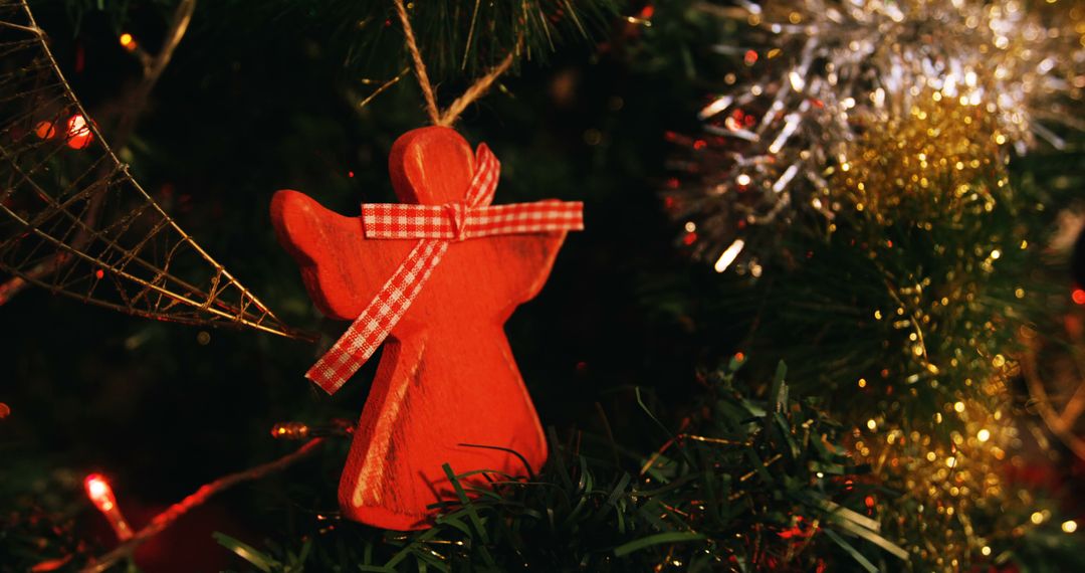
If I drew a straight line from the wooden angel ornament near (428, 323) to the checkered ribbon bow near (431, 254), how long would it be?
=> 1.5 centimeters
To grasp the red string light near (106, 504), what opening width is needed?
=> 0.5 centimeters
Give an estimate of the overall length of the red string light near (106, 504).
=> 1.9 centimeters
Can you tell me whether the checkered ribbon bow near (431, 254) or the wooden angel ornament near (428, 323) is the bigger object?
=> the wooden angel ornament
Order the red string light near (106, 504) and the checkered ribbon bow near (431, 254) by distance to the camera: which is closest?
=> the checkered ribbon bow
